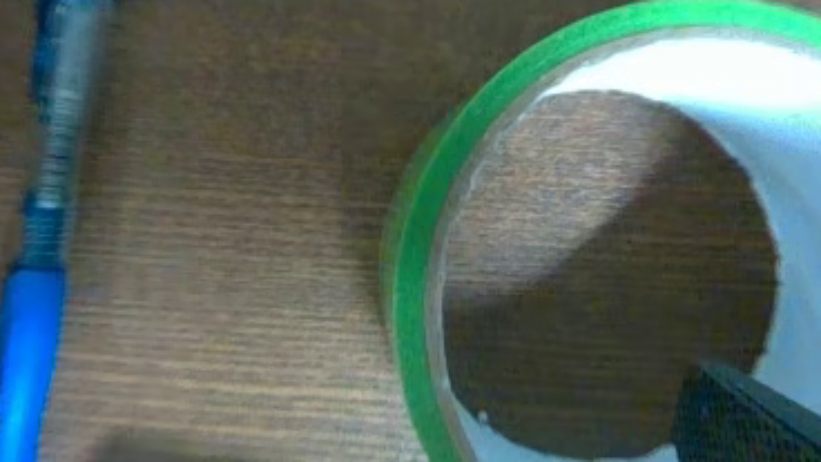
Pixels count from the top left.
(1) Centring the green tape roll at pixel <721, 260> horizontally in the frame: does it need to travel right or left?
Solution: Left
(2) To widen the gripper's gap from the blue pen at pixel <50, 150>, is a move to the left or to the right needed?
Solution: Right
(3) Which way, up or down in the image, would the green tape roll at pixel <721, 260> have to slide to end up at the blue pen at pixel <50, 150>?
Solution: Up
